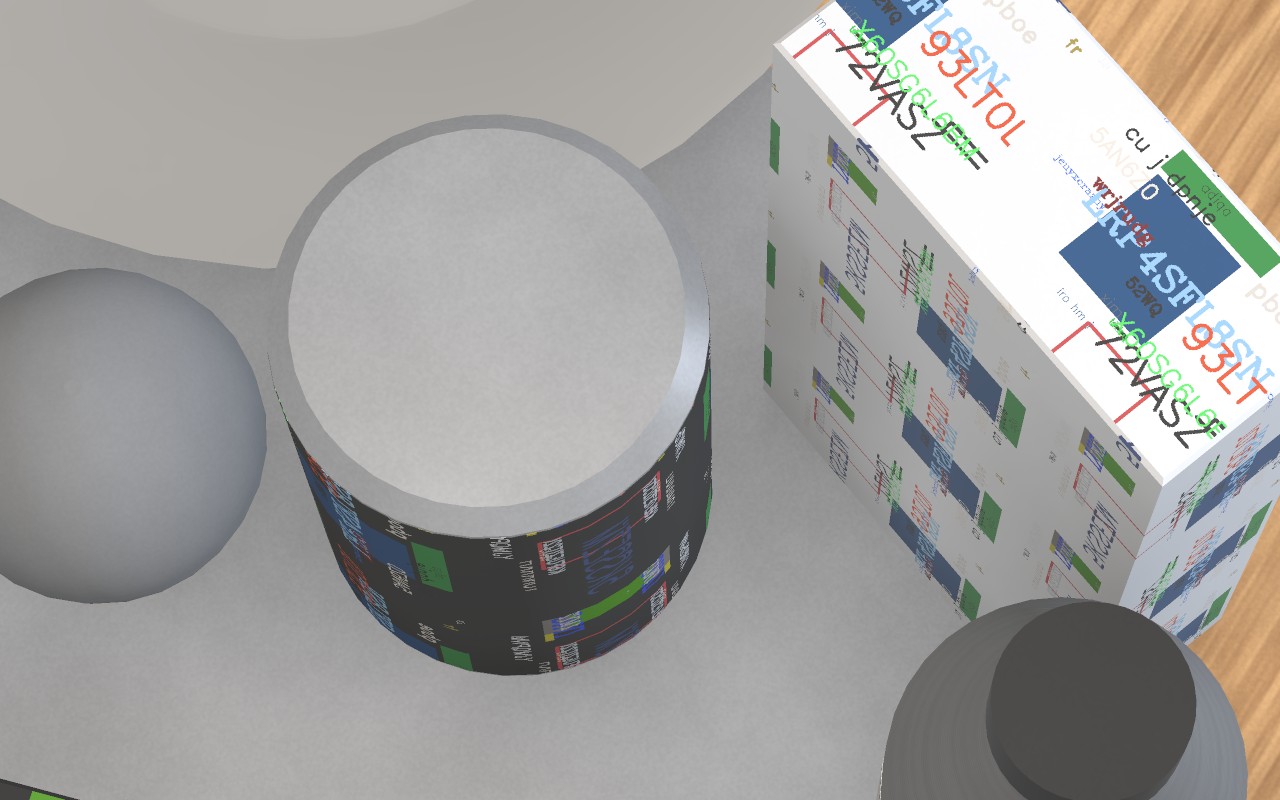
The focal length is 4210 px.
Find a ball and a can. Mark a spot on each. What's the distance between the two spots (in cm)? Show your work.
Ball: at (120, 436), depth ≈ 74.6 cm
Can: at (499, 390), depth ≈ 69.4 cm
Gap in the image plane ≈ 6.9 cm
Depth gap = 74.6 − 69.4 = 5.2 cm
Distance = √(gap in the image plane² + depth gap²) = √(6.9² + 5.2²) = 8.6 cm
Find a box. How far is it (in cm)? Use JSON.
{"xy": [1019, 310], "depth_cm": 62.2}
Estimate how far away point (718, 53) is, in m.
0.81
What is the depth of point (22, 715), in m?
0.79
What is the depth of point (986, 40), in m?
0.63
